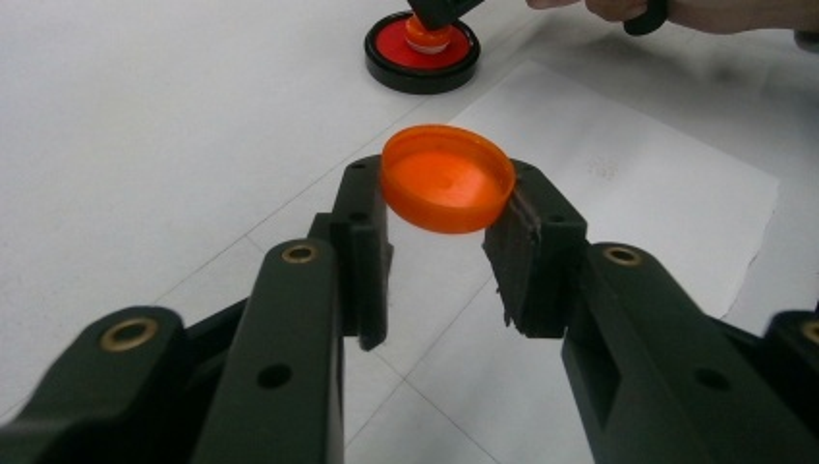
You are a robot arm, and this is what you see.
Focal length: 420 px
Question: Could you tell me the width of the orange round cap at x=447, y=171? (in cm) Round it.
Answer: around 3 cm

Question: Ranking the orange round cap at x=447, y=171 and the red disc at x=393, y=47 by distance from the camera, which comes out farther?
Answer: the red disc

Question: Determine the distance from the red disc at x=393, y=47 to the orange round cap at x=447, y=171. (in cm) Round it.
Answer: around 17 cm

